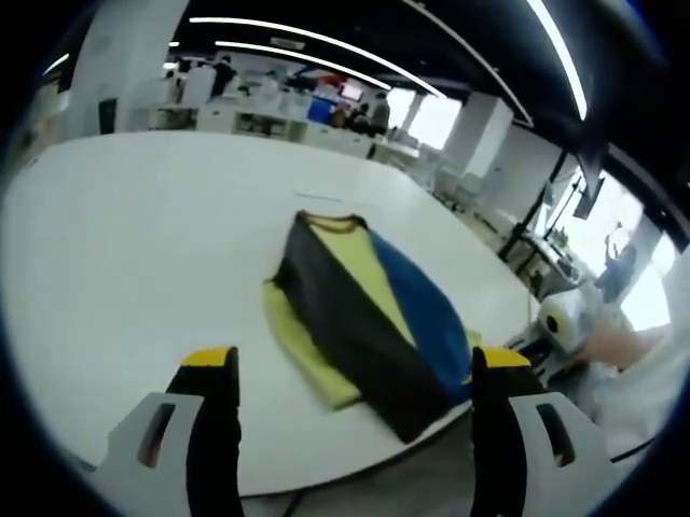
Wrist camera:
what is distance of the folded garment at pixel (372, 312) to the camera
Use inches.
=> approximately 12.3 inches
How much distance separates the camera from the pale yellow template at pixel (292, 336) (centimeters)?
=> approximately 24.9 centimeters
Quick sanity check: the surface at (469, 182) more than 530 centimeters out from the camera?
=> no
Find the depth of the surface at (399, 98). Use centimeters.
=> approximately 670.3 centimeters
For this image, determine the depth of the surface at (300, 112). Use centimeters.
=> approximately 210.0 centimeters
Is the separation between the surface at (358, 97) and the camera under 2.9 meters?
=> no
